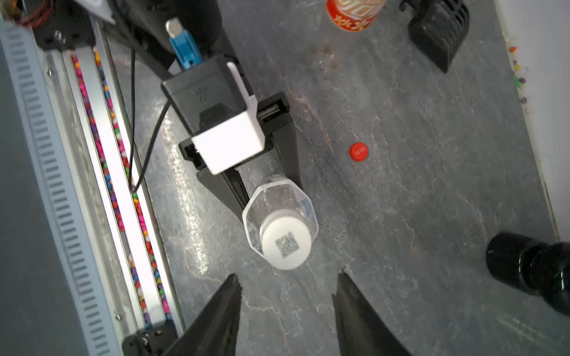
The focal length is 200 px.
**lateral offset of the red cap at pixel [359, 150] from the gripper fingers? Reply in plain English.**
Measured sideways from the fingers, the position of the red cap at pixel [359, 150] is 0.119 meters to the right.

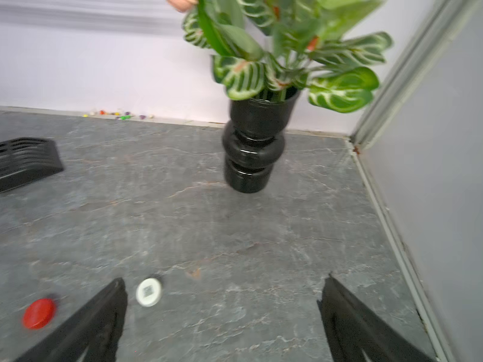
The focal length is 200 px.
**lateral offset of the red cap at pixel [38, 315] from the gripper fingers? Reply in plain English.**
Measured sideways from the fingers, the position of the red cap at pixel [38, 315] is 0.224 meters to the left.

